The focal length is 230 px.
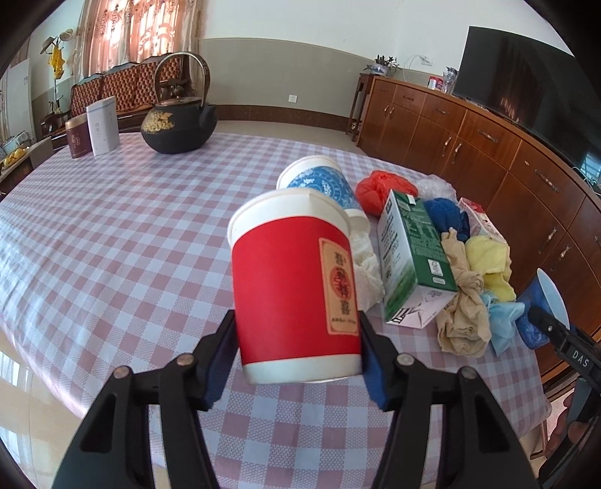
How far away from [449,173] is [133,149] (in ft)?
4.480

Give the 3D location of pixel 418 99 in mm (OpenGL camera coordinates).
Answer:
(834, 1046, -1093)

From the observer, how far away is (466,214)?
0.253 meters

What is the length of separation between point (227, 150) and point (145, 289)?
0.308 meters

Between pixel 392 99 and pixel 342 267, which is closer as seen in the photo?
pixel 342 267

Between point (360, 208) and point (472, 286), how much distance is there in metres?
0.134

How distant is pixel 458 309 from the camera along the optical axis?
0.532ft

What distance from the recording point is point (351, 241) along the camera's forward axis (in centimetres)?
17.7

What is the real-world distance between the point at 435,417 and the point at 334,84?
275.3cm

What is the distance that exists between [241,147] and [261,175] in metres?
0.127

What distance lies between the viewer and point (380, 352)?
3.09 inches

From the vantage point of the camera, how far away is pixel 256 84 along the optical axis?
191.7cm

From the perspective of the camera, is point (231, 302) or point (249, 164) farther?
point (249, 164)

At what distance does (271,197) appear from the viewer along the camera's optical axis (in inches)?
3.98

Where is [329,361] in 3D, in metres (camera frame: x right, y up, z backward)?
(0.013, -0.038, -0.078)

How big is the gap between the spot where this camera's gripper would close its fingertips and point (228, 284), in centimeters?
7.0

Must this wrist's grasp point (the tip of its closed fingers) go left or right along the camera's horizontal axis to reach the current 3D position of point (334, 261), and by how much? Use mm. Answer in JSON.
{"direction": "right", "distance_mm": 17}

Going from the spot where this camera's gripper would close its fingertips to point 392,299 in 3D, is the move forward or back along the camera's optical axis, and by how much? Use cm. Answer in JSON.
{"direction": "forward", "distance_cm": 3.6}

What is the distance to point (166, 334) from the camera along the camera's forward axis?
137mm

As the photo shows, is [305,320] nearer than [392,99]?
Yes

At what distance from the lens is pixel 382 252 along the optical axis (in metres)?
0.220

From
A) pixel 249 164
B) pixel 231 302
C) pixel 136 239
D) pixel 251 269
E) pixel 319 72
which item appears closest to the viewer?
pixel 251 269

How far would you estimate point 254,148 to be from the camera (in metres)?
0.396

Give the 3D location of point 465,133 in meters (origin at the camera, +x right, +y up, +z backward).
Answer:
(0.893, 0.638, -0.811)

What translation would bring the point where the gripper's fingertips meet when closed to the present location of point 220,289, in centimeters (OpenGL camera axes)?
(-5.7, 0.9, -4.1)

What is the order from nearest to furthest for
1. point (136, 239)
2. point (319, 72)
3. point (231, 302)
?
point (231, 302) < point (136, 239) < point (319, 72)

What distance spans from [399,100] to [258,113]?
1.521 m
